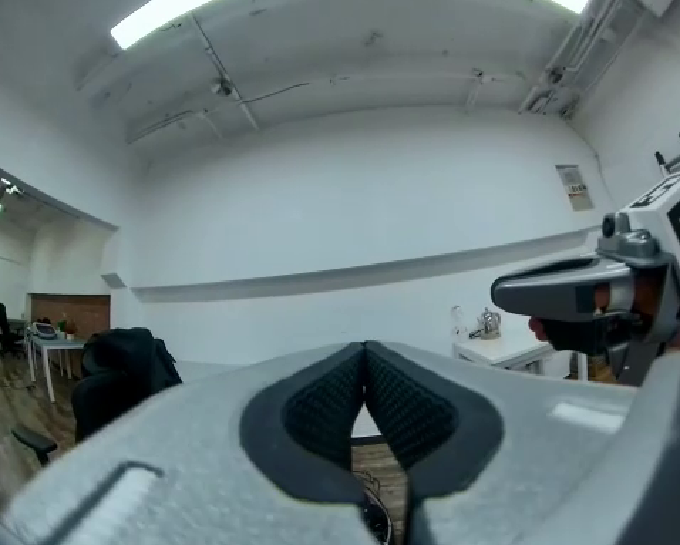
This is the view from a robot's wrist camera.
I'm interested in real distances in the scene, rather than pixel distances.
The Euclidean distance from pixel (309, 64) to pixel (241, 197) measures 139 centimetres.
The distance from the camera to pixel (450, 271) is 170 centimetres.
distance from pixel (495, 175) to pixel (199, 151) is roughly 322 centimetres
In this image, the depth of pixel (329, 189) is roughly 178 centimetres.
The Euclidean distance from pixel (450, 271) to pixel (271, 118) measures 235 centimetres.
